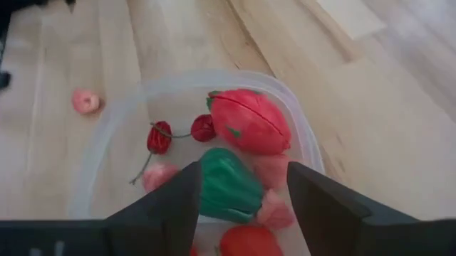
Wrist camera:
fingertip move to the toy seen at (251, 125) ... 0.6 centimetres to the right, 0.2 centimetres up, 5.6 centimetres forward.
